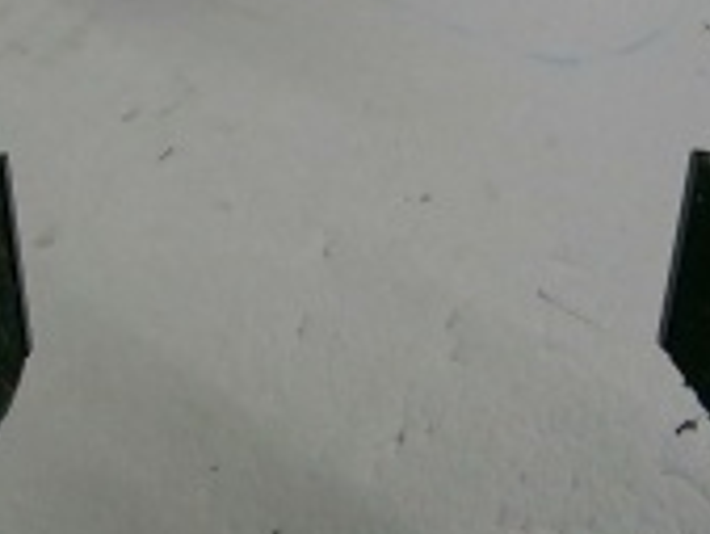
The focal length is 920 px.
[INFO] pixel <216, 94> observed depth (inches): 8.2
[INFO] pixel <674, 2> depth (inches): 9.6
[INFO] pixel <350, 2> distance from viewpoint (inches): 9.1
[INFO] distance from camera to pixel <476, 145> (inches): 8.1
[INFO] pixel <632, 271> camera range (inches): 7.4
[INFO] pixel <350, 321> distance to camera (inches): 6.9
